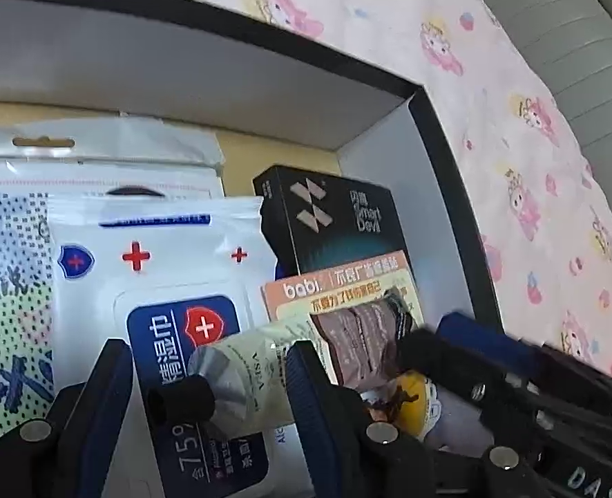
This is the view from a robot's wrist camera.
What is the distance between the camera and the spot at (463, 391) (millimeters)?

approximately 143 millimeters

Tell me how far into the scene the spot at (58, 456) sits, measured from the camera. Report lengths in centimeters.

approximately 6 centimeters

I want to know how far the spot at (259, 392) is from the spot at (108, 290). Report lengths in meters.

approximately 0.06 meters

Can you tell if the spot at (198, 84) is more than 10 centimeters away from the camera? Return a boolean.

true

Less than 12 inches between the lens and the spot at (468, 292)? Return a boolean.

true

